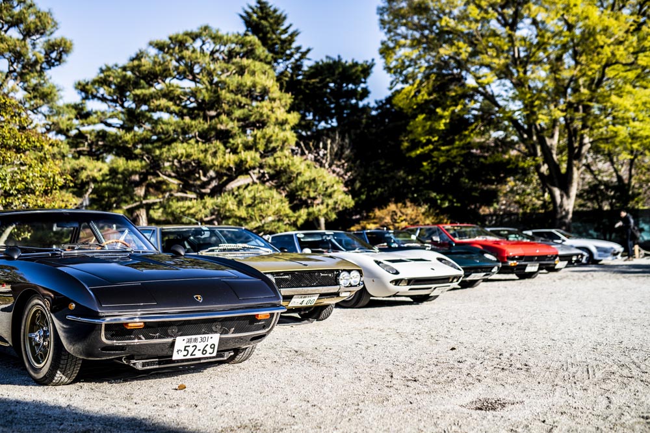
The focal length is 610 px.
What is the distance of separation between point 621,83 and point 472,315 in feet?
58.6

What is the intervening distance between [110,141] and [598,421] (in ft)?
73.2

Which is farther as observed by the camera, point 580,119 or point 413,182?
point 413,182

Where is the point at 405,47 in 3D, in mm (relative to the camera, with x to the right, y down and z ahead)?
(3452, -7267, 26047)

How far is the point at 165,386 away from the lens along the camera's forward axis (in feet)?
14.9

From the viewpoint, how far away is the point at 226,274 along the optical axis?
16.3ft

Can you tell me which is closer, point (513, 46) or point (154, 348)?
point (154, 348)

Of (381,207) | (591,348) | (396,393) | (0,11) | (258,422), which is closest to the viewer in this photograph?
(258,422)

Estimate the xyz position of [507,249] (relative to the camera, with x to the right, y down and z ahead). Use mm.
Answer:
(3939, 714, 13039)

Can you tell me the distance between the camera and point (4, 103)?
13867 mm

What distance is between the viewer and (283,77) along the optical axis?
113 ft

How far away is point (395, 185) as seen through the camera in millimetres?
30172

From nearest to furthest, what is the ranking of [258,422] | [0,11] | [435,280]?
[258,422], [435,280], [0,11]

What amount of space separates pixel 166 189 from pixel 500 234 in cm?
1852

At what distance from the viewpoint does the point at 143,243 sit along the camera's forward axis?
6.01 meters

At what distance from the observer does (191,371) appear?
16.6 feet

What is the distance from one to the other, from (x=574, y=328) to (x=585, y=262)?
1336 centimetres

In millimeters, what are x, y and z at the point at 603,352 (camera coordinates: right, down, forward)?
(2542, 1240, 5527)

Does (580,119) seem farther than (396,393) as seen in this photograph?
Yes

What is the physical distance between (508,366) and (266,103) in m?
18.5

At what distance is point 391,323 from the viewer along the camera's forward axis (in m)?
7.57

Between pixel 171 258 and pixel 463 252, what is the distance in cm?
843

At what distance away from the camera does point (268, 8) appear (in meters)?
37.0
